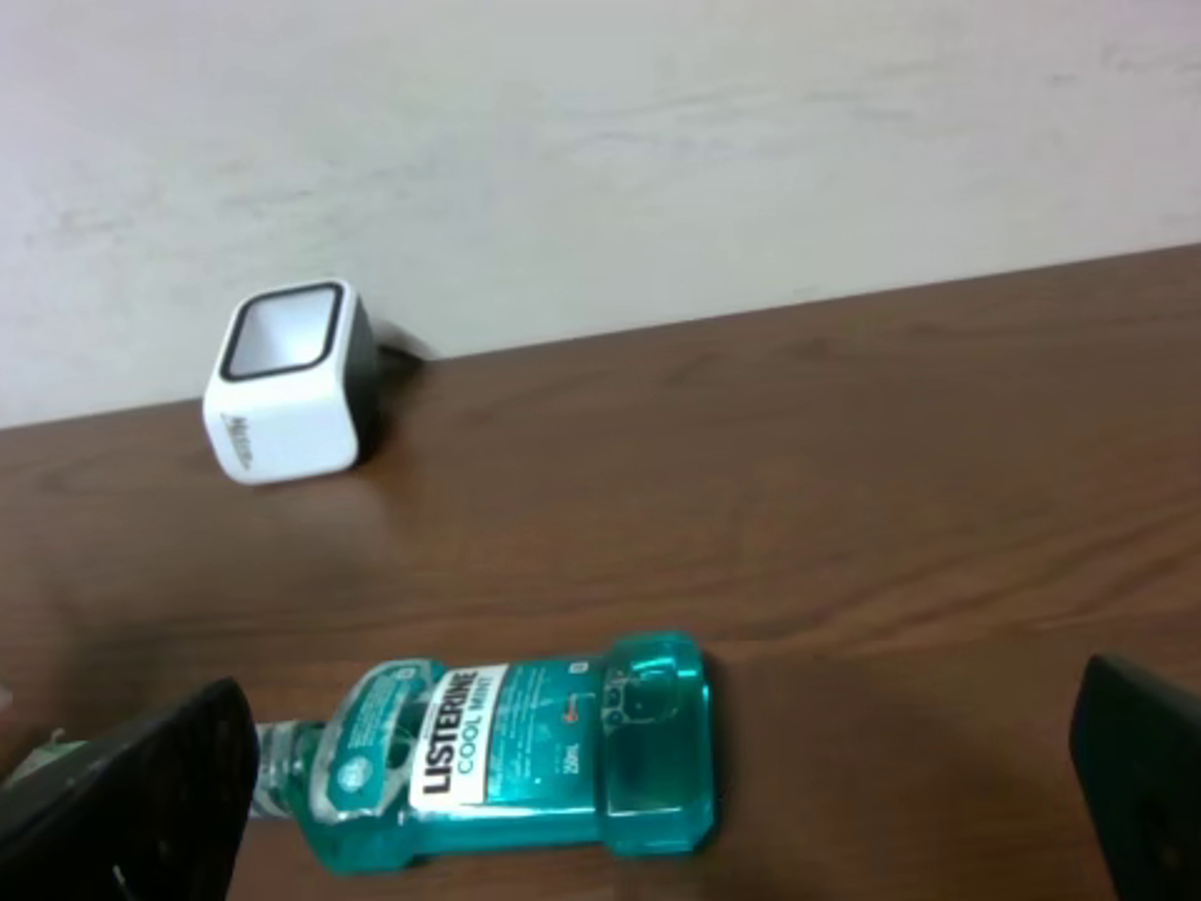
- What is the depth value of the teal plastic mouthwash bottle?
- 25.4 cm
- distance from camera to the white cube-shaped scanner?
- 47.1 cm
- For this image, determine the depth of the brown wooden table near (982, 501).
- 37.5 cm
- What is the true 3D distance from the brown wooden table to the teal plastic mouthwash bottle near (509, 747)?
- 24.2 cm
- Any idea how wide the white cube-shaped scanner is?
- 10.4 cm
